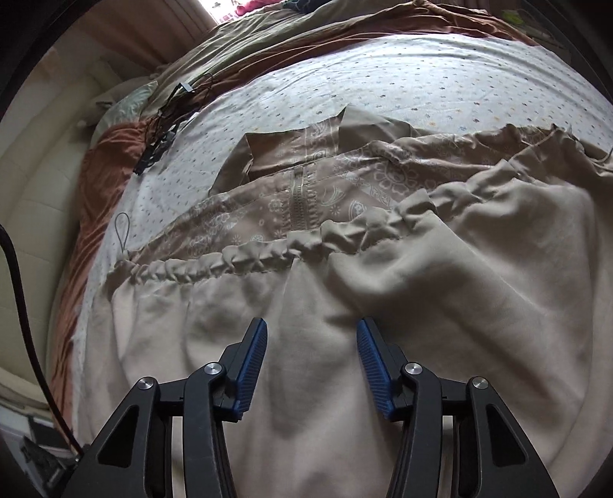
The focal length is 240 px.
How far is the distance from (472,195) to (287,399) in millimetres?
148

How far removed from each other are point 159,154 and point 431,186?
54.3 cm

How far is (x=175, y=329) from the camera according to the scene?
151 millimetres

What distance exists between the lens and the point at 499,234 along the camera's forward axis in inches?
3.78

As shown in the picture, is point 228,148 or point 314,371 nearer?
point 314,371

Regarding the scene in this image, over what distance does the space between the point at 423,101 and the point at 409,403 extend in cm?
27.3

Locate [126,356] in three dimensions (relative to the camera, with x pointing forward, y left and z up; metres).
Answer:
(0.138, 0.147, -0.074)

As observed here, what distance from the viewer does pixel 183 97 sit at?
494 mm

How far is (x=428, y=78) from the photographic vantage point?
21.0cm

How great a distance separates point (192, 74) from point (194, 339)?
93.7cm

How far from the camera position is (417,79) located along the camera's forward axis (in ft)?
0.71

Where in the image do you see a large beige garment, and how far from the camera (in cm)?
(421, 306), 9.7 cm

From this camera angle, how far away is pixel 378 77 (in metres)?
0.25

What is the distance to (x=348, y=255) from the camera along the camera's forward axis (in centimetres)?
12.6

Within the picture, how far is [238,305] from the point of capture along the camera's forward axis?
144mm

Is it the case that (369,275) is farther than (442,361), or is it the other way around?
(369,275)

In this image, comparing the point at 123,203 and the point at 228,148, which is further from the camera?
the point at 123,203

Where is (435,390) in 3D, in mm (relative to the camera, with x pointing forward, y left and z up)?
(61, -40, -41)
